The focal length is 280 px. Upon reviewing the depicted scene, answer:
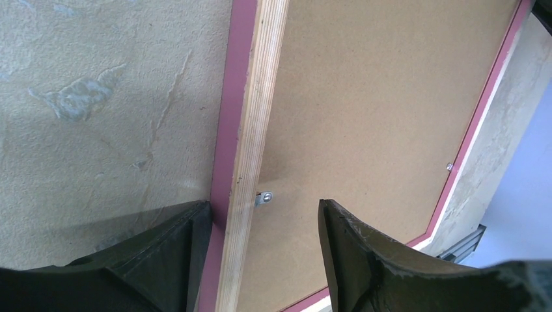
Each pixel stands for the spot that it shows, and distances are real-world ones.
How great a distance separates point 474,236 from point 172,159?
2.538 ft

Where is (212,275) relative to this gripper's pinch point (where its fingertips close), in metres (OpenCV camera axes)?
(-0.031, 0.041, 0.009)

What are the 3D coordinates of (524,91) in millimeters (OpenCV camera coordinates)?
(415, -114, 470)

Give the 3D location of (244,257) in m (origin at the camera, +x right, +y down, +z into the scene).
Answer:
(-0.021, 0.057, 0.161)

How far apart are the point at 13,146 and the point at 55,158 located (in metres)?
0.012

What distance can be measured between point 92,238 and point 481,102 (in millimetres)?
405

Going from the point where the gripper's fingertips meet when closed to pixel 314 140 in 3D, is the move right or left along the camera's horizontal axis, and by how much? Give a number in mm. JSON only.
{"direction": "right", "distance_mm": 30}

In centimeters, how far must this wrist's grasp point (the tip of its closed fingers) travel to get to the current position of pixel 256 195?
1.7

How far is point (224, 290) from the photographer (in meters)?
0.161

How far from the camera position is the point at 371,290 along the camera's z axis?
0.074m

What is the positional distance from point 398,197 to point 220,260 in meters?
0.210

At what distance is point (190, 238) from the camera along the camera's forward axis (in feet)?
0.367

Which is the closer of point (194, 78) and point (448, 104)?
point (194, 78)

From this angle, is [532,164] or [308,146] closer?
[308,146]

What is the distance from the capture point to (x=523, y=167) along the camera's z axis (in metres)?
0.622

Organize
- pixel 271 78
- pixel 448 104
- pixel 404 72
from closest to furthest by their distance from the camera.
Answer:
pixel 271 78 → pixel 404 72 → pixel 448 104

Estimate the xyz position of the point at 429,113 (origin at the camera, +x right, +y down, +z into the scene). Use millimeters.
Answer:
(142, -43, 265)

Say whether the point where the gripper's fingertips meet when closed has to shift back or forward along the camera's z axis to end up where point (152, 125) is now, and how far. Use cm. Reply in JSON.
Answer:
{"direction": "back", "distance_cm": 3.0}

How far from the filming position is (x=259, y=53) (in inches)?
4.66

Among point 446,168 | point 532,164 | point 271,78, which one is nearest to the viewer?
point 271,78

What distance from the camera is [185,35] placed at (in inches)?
4.46

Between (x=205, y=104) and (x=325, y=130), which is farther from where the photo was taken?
(x=325, y=130)

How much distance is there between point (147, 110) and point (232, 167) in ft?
0.145

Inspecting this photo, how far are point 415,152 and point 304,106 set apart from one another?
170mm

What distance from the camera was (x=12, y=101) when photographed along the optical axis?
89 mm

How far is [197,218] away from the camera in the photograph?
121 mm

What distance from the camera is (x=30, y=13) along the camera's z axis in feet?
0.277
